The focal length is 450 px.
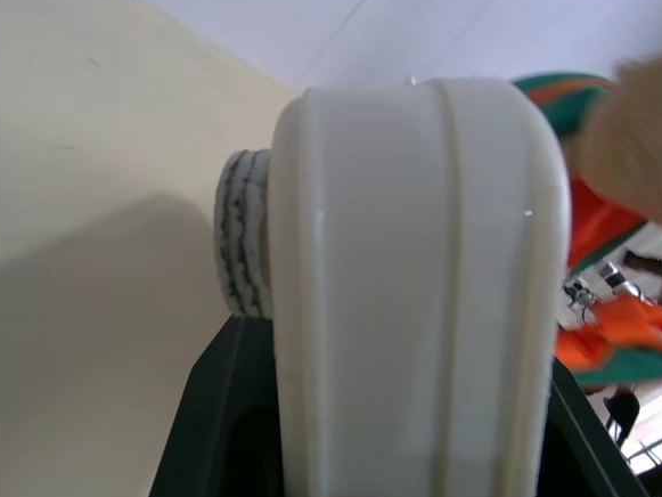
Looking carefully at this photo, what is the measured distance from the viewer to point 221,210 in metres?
0.063

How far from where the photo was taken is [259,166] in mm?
63

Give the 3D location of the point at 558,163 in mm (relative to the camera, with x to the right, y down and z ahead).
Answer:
(30, -11, 58)

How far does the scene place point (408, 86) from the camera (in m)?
0.064

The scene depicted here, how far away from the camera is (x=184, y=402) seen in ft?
0.209

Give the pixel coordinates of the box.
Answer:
(419,310)

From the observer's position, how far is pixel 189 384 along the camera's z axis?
6.6 cm

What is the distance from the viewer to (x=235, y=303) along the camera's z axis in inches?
2.45

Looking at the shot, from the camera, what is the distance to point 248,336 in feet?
0.230

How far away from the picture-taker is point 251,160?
6.4 centimetres
